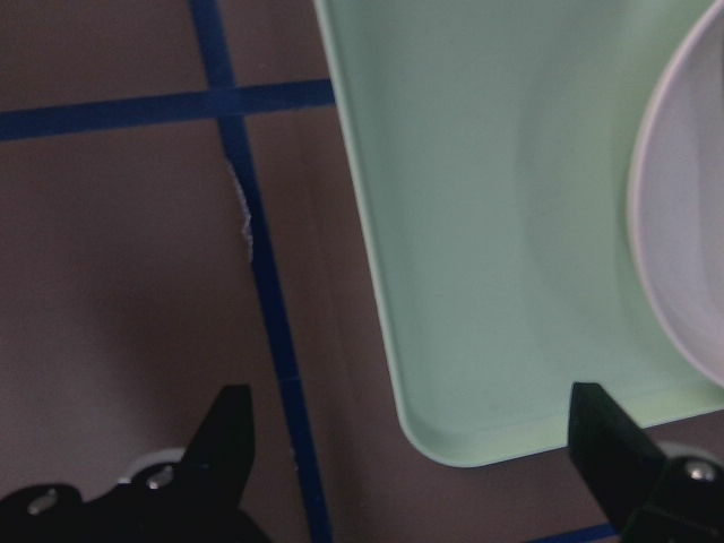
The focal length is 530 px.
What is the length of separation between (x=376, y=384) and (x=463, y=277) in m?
0.062

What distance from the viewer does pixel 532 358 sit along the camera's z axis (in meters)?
0.246

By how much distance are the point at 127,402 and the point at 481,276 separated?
0.532 feet

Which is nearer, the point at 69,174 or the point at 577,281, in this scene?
the point at 69,174

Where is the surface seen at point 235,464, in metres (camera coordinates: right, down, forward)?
(-0.033, 0.047, 0.127)

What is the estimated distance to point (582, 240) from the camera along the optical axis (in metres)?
0.235

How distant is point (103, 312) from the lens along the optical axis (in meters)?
0.215

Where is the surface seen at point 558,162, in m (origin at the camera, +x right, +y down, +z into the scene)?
(0.079, -0.045, 0.224)

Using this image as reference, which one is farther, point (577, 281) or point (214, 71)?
point (577, 281)

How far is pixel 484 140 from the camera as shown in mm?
217

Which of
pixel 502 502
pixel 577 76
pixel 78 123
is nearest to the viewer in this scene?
pixel 78 123

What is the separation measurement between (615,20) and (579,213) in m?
0.078

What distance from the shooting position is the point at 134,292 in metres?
0.214

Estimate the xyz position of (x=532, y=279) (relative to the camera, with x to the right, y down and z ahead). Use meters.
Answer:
(0.072, 0.005, 0.236)

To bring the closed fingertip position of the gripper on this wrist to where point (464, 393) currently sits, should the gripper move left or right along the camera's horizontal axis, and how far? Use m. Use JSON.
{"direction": "right", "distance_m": 0.032}

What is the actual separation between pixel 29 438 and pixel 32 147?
122mm

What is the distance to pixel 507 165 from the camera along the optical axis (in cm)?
22.1

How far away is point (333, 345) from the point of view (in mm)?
233

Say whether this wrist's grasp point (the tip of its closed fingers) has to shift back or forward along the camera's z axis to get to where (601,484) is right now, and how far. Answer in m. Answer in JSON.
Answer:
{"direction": "back", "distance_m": 0.036}

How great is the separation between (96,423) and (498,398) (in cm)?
17.9

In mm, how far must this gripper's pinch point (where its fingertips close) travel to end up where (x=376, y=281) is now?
70

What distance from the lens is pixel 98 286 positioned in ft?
0.695

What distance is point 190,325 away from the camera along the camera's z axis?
221 mm

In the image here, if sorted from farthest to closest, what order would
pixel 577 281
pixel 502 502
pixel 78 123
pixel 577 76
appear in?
pixel 502 502
pixel 577 281
pixel 577 76
pixel 78 123

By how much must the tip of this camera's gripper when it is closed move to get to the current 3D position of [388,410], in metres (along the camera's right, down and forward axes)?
(-0.003, 0.026, 0.085)

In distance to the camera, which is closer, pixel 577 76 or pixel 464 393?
pixel 577 76

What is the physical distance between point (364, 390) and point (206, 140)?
126 mm
